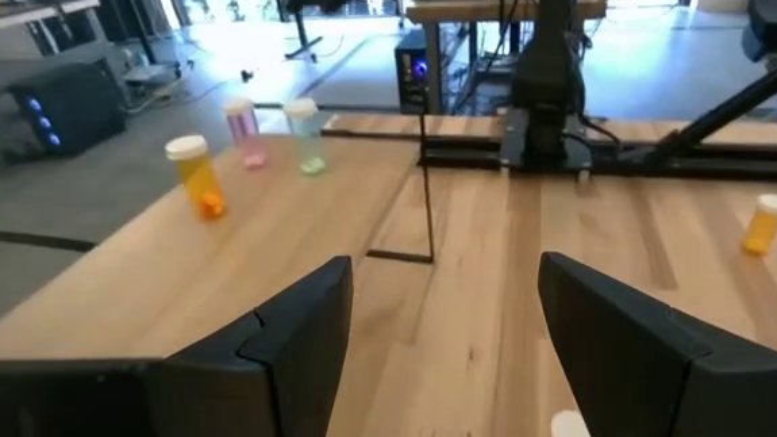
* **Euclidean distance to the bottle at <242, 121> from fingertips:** 34.3 cm
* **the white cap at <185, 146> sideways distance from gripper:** 17.4 cm to the left
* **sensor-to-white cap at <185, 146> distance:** 32.5 cm
